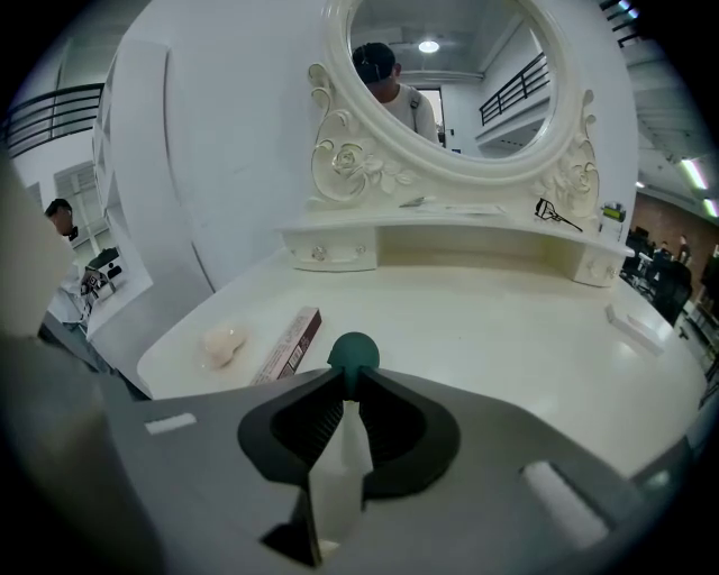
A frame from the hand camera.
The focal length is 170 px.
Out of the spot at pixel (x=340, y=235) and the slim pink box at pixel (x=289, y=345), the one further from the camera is the spot at pixel (x=340, y=235).
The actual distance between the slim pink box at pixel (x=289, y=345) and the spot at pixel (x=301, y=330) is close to 19 mm.
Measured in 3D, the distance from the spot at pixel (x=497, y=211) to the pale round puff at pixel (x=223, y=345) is 396 mm.
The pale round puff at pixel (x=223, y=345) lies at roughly 140 mm from the camera.
